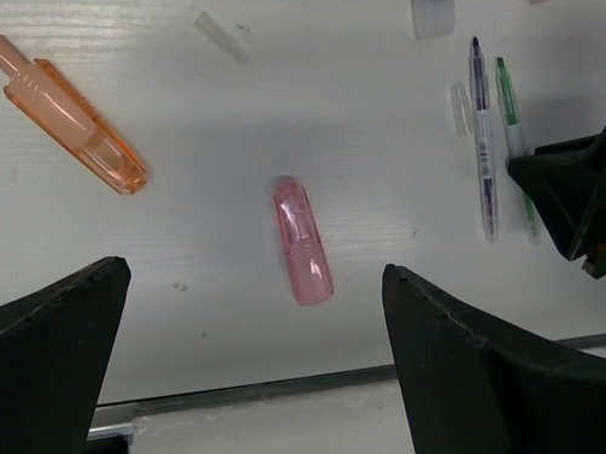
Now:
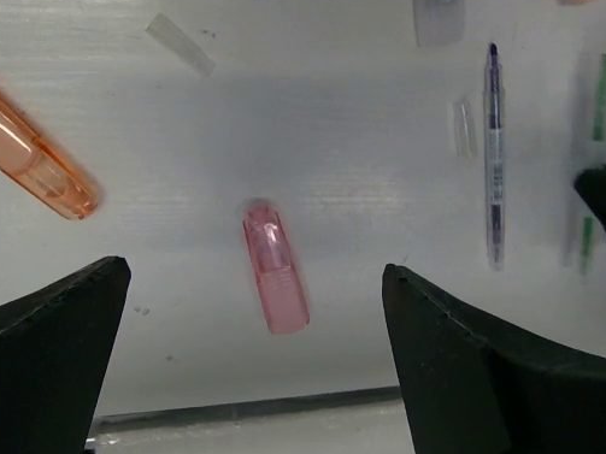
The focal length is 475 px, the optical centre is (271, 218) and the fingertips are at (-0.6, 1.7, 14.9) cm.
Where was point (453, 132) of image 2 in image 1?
[452, 113]
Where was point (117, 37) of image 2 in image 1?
[168, 32]
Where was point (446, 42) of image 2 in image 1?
[440, 34]
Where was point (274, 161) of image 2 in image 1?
[299, 141]
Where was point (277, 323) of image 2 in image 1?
[304, 294]
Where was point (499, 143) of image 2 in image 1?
[484, 123]
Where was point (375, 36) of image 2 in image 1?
[381, 31]
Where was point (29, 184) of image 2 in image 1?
[88, 161]
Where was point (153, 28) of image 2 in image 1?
[198, 23]
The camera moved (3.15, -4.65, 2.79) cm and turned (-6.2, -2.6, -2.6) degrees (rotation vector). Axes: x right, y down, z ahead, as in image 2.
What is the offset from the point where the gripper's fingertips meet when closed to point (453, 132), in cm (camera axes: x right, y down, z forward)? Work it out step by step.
In image 1: (452, 113)
Lens distortion: small
Corrected for the turn = (452, 113) rotated by (6.2, 2.6, 2.6) degrees = (489, 64)
Disparity in y = 64 - 132 = -68 px
Pixels from centre = 64 - 218 = -154 px
Depth = (focal length × move down - pixels from centre × move ahead) / disparity = (475 × (-4.65) - (-154) × 2.79) / (-68) = (-2208.75 - (-429.66)) / (-68) = -1779.09 / (-68) = 26.2 cm
Right of the camera = (x - centre x) × depth / focal length = (453 - 271) × 26.2 / 475 = 10.0 cm
Down from the camera = (y - centre y) × depth / focal length = (132 - 218) × 26.2 / 475 = -4.7 cm
From the fingertips = (right, down, depth) - fingertips = (10.0, -4.7, 26.2) - (-0.6, 1.7, 14.9) = (10.6, -6.4, 11.3) cm
If I closed now, would that point be between the fingertips? no
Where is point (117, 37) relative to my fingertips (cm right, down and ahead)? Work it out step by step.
In image 1: (168, 32)
Lens distortion: small
Corrected for the turn = (168, 32) rotated by (6.2, 2.6, 2.6) degrees = (196, -32)
Disparity in x = 196 - 117 = 79 px
Pixels from centre = 196 - 271 = -75 px
Depth = (focal length × move right - pixels from centre × move ahead) / disparity = (475 × 3.15 - (-75) × 2.79) / 79 = (1496.25 - (-209.25)) / 79 = 1705.5 / 79 = 21.6 cm
Right of the camera = (x - centre x) × depth / focal length = (117 - 271) × 21.6 / 475 = -7.0 cm
Down from the camera = (y - centre y) × depth / focal length = (37 - 218) × 21.6 / 475 = -8.2 cm
From the fingertips = (right, down, depth) - fingertips = (-7.0, -8.2, 21.6) - (-0.6, 1.7, 14.9) = (-6.4, -9.9, 6.7) cm
If I closed now, would that point be between the fingertips? no
